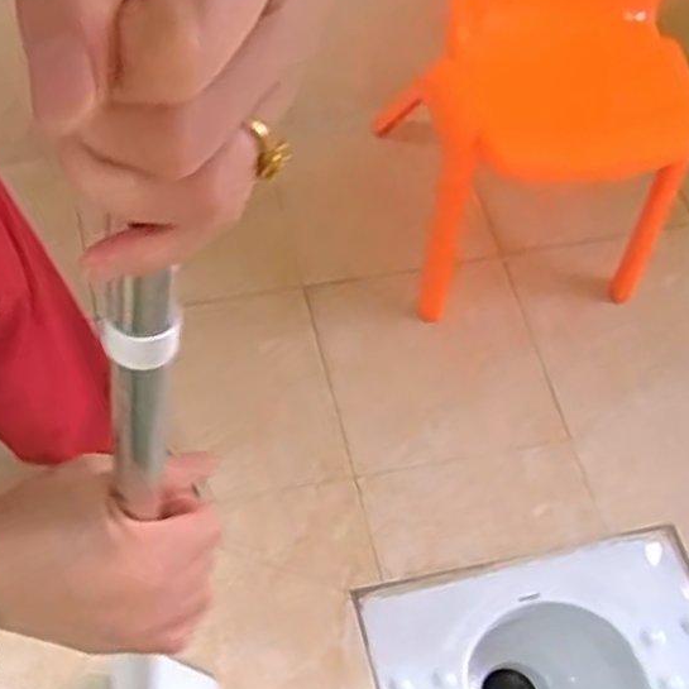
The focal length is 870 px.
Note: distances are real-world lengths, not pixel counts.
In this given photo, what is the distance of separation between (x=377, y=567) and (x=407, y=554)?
43 mm

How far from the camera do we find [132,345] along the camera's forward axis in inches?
10.73

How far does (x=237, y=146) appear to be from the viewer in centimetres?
21.9

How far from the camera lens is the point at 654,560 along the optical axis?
1157 millimetres

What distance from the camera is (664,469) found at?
122.3cm

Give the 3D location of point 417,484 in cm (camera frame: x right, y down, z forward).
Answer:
(9.2, 18.7, 114.7)

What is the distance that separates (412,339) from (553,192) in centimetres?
30.5

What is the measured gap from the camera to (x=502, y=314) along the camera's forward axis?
1299 mm

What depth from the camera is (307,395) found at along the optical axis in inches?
46.52

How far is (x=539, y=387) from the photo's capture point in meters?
1.259

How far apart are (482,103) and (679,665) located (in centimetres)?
72.5

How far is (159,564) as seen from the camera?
0.340m

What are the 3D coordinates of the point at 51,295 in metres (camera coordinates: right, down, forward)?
(-0.274, -0.046, 0.793)

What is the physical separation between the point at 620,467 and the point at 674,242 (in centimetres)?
37.0

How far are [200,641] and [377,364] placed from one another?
0.453 m

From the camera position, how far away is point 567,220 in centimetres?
134.7

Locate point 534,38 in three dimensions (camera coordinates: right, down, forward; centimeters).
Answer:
(21.8, -35.9, 117.9)

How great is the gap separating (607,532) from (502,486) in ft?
0.468
